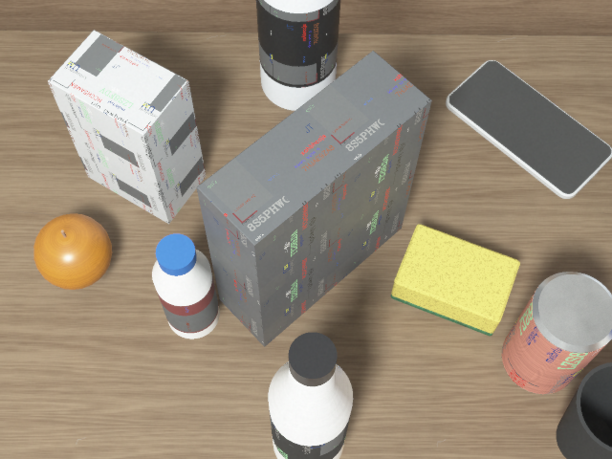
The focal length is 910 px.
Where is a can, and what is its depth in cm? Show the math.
Location: (558, 332)
Endpoints: (527, 304), (589, 362)
Size in the image = √((589 − 527)² + (362 − 304)²) = 85 px
Physical size ≈ 6.6 cm
Distance from the camera = focal length × physical size ÷ size in the image = 910 × 6.6 ÷ 85 = 70.7 cm
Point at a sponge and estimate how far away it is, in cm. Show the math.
Location: (455, 279)
Endpoints: (403, 260), (507, 299)
Size in the image = √((507 − 403)² + (299 − 260)²) = 111 px
Physical size ≈ 9.5 cm
Distance from the camera = focal length × physical size ÷ size in the image = 910 × 9.5 ÷ 111 = 77.9 cm
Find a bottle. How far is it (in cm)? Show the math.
Location: (185, 287)
Endpoints: (158, 295), (211, 277)
Size in the image = √((211 − 158)² + (295 − 277)²) = 56 px
Physical size ≈ 4.5 cm
Distance from the camera = focal length × physical size ÷ size in the image = 910 × 4.5 ÷ 56 = 73.1 cm
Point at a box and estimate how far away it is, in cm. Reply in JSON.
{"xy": [314, 196], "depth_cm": 62.6}
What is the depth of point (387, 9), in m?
1.947
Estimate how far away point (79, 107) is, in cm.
73.9
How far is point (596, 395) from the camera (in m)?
0.743
